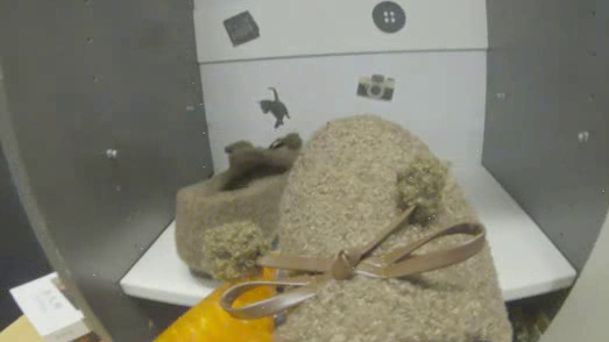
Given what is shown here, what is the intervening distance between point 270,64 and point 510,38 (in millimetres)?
271

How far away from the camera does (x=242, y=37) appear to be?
0.415 metres

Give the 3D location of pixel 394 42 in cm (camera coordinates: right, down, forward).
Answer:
(10.4, -16.5, 40.2)

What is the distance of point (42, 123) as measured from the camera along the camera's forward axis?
196mm

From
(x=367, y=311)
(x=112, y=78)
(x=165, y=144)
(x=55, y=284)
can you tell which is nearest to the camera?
(x=367, y=311)

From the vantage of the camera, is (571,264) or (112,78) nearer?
(571,264)

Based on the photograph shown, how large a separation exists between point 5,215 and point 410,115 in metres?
0.991

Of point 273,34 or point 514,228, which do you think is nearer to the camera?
point 514,228

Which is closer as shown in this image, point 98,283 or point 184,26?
point 98,283

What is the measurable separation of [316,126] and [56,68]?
31.0 cm

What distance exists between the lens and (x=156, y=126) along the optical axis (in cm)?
34.3

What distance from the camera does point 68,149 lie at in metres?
0.222

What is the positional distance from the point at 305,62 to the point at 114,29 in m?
0.226

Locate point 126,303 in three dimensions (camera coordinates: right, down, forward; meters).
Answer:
(-0.148, 0.135, 0.283)

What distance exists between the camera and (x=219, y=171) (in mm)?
496

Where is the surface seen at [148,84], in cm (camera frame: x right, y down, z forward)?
(-14.5, -8.9, 32.4)

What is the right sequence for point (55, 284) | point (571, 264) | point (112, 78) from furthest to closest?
point (55, 284) → point (112, 78) → point (571, 264)

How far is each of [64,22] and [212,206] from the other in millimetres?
179

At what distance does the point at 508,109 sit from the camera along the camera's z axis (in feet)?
1.164

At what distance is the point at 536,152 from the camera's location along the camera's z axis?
11.66 inches

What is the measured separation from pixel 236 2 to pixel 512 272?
41.8 centimetres

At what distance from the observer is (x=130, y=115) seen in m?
0.299

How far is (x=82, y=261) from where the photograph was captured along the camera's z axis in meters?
0.233
